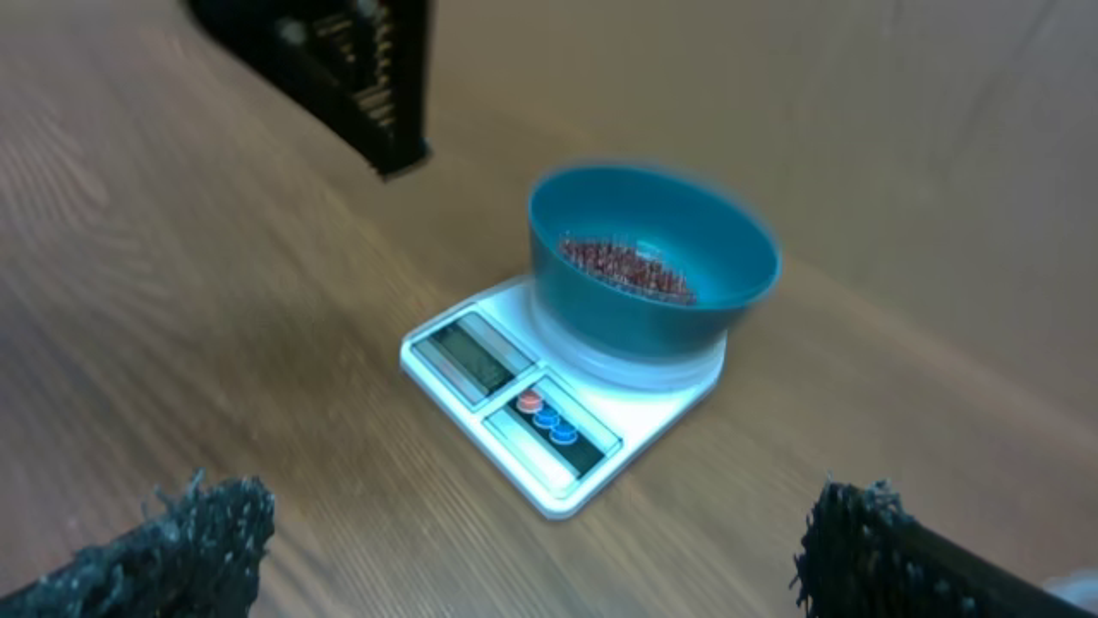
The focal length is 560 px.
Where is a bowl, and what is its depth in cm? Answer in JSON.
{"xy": [604, 199], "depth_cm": 43.1}
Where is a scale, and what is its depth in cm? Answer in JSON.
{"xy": [561, 405], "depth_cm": 34.0}
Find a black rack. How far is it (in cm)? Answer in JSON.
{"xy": [337, 50], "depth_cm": 16.5}
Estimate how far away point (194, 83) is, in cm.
64.7
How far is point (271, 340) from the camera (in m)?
0.365
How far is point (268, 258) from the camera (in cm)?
42.8
